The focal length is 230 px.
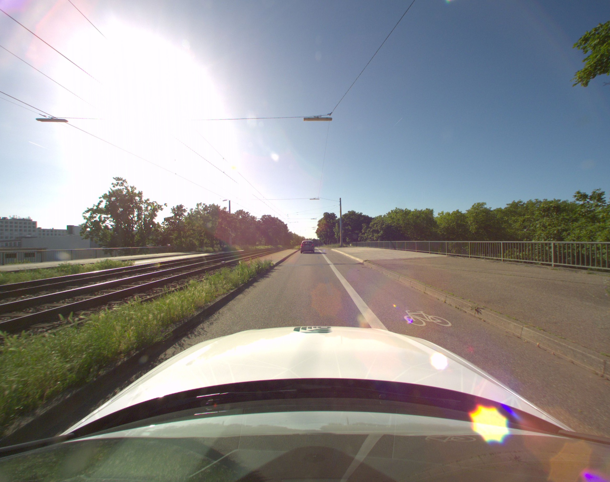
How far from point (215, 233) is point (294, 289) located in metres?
39.5

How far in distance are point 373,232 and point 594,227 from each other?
1493 inches

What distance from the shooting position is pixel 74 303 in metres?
5.06

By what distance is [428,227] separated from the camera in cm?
5741

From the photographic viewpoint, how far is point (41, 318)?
3.83 metres

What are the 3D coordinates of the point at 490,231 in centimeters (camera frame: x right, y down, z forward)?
(4592, -210, 5773)

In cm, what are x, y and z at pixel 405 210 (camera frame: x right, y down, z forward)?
(2571, -776, 6114)

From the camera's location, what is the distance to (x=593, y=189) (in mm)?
9558

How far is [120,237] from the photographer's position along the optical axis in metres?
51.3

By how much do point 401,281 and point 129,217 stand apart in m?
70.4

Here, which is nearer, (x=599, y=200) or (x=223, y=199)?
(x=599, y=200)

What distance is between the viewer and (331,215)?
228ft

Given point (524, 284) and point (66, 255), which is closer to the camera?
point (524, 284)

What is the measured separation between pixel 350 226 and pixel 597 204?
52986 mm

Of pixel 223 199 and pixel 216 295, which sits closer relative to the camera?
pixel 216 295

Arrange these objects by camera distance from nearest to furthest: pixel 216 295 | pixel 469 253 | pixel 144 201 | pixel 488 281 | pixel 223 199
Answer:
pixel 216 295
pixel 488 281
pixel 469 253
pixel 223 199
pixel 144 201

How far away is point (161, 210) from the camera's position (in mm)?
60429

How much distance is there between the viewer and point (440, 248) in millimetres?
16712

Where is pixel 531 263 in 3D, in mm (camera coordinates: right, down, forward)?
(9686, 1018, 9961)

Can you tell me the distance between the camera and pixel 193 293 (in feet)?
16.7

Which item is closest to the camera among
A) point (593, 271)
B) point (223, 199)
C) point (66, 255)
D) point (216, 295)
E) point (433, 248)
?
point (216, 295)

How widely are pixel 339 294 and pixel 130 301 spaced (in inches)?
186

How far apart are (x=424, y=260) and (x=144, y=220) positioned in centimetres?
6408
